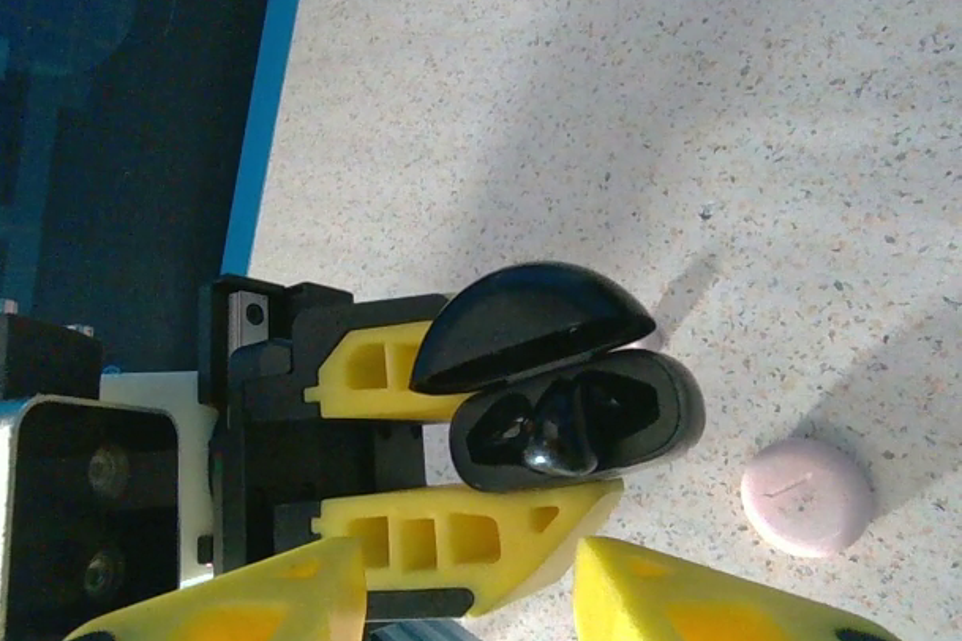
Which one, up or down in the camera frame, makes the tool point straight at the open black charging case at x=661, y=401?
up
How far is the open black charging case at x=661, y=401 displaced sideways from the gripper fingers? Use m. Just the number. Use signs: + is left.
-0.033
distance from camera to the open black charging case at x=661, y=401? Use m. Just the number.
0.104
